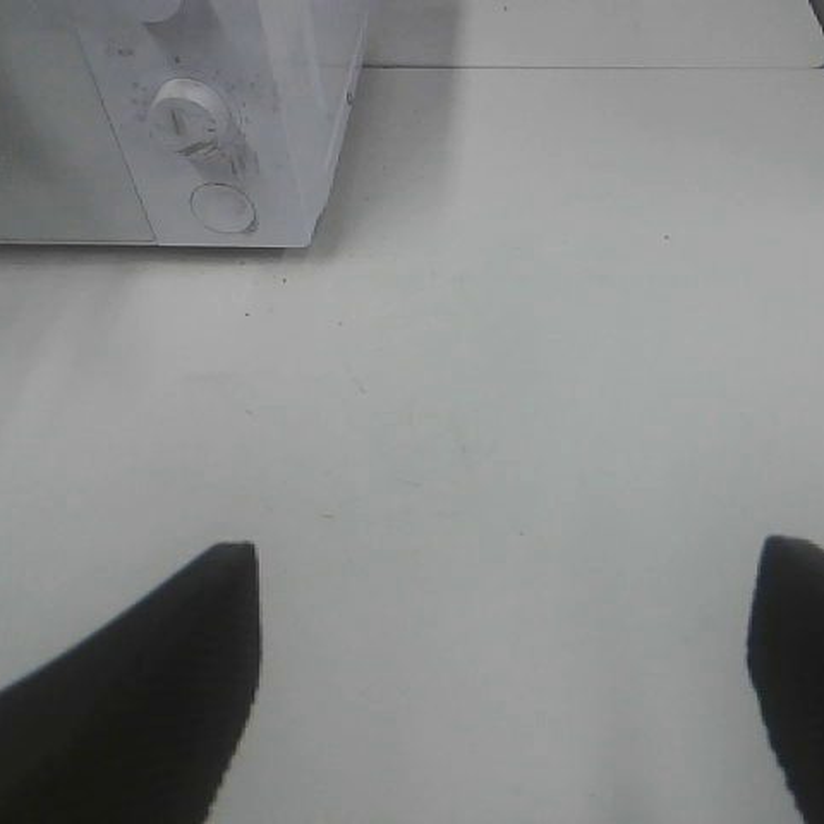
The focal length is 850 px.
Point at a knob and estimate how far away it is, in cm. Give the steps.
Pixel: (191, 121)
Edge pixels: (176, 152), (209, 86)
Size in the image = √((209 − 176)² + (152 − 86)²) = 74 px
Real size ≈ 3.8 cm
Depth = focal length × real size ÷ size in the image = 850 × 3.8 ÷ 74 = 43.6 cm
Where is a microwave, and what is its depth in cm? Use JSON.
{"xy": [122, 121], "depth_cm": 45.6}
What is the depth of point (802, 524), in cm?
41.4
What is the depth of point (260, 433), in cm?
44.8
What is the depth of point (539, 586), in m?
0.391
